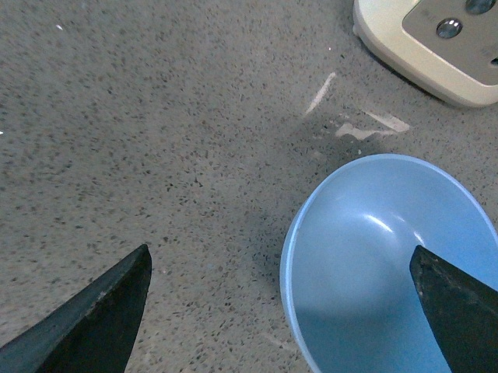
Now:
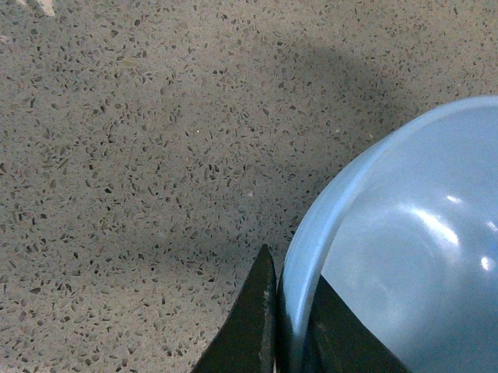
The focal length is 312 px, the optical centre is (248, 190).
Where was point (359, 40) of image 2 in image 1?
out of view
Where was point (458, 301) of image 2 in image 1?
out of view
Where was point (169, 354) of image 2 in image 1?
out of view
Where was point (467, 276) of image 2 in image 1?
out of view
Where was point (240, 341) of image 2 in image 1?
on the gripper
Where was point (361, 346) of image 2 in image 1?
on the gripper
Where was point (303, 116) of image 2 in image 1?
out of view
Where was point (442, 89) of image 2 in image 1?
out of view
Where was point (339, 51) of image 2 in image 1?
out of view
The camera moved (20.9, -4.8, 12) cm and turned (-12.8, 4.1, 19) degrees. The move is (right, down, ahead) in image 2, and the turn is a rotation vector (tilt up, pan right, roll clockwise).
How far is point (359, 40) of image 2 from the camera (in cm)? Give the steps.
In image 1: out of view, so can't triangulate
Depth ≈ 16.9 cm
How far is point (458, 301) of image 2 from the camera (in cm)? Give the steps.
In image 1: out of view, so can't triangulate
Depth ≈ 13.5 cm
